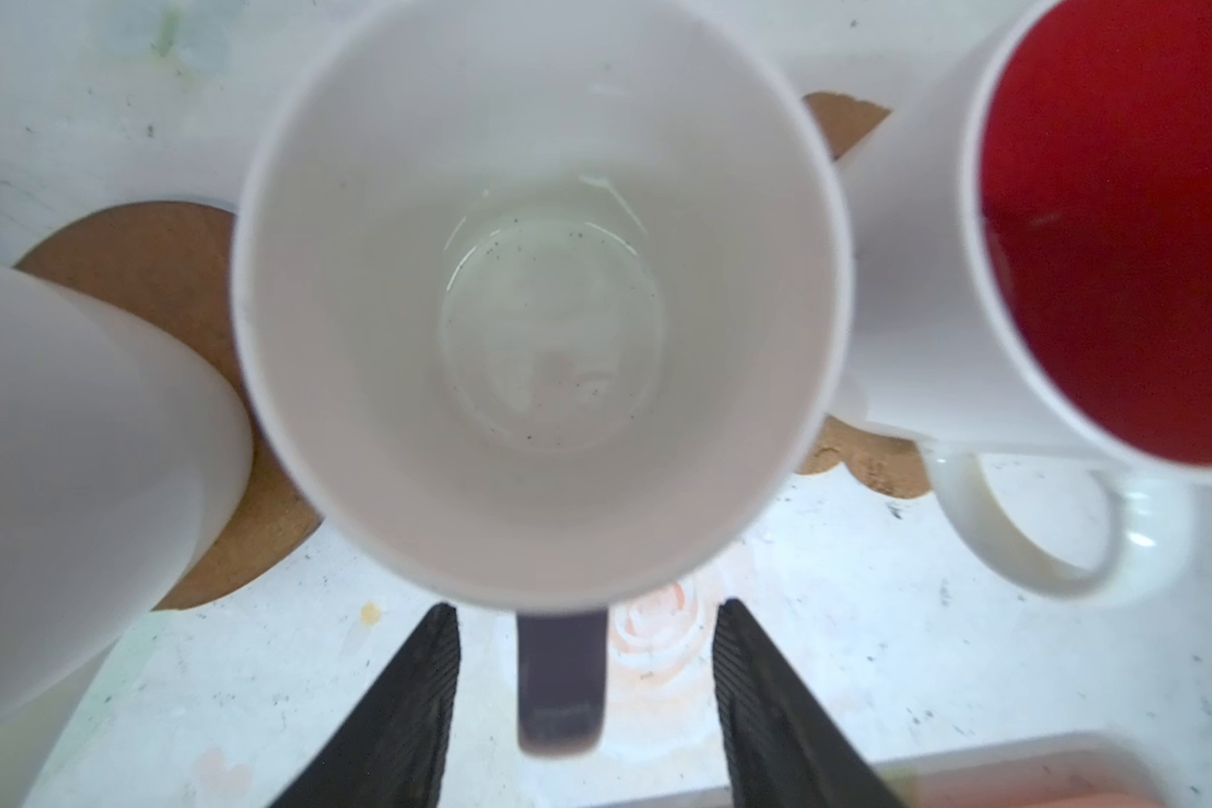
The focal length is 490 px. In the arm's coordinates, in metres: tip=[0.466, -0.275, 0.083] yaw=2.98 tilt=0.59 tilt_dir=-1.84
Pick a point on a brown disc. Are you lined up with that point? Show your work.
Brown disc: at (155, 287)
Where the gripper would land: (584, 638)
Gap right in the picture ≈ -0.121 m
Gap up in the picture ≈ 0.076 m
Picture right, in the arm's axes = (cos(yaw), sin(yaw)) = (cos(2.98), sin(2.98)) = (-0.987, 0.161)
Picture up, in the arm's axes = (-sin(yaw), cos(yaw)) = (-0.161, -0.987)
Move = gap right × picture right + gap up × picture up = -0.121 × (-0.987, 0.161) + 0.076 × (-0.161, -0.987) = (0.107, -0.094) m
Goal = tip + move = (0.466, -0.275) + (0.107, -0.094) = (0.573, -0.369) m
Length of the move = √(0.107² + (-0.094)²) = 0.142 m
Lined up (within 0.02 m)? 0.142 ≥ 0.02, so no
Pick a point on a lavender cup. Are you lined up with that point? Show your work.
Lavender cup: at (542, 287)
Where the gripper would land: (584, 638)
Gap right in the picture ≈ -0.010 m
Gap up in the picture ≈ 0.077 m
Picture right, in the arm's axes = (cos(yaw), sin(yaw)) = (cos(2.98), sin(2.98)) = (-0.987, 0.161)
Picture up, in the arm's axes = (-sin(yaw), cos(yaw)) = (-0.161, -0.987)
Move = gap right × picture right + gap up × picture up = -0.010 × (-0.987, 0.161) + 0.077 × (-0.161, -0.987) = (-0.003, -0.078) m
Goal = tip + move = (0.466, -0.275) + (-0.003, -0.078) = (0.463, -0.353) m
Length of the move = √((-0.003)² + (-0.078)²) = 0.078 m
Lined up (within 0.02 m)? 0.078 ≥ 0.02, so no
